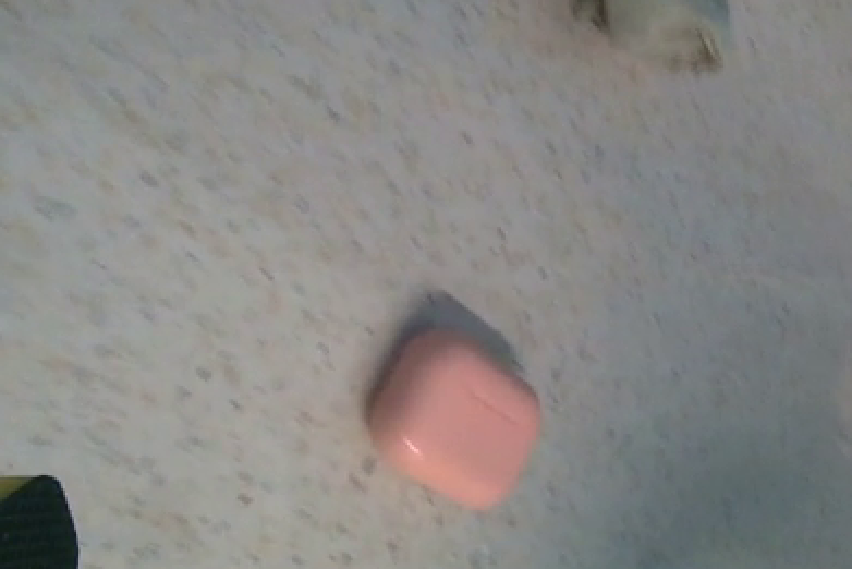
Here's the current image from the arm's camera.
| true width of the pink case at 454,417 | 4.1 centimetres. |
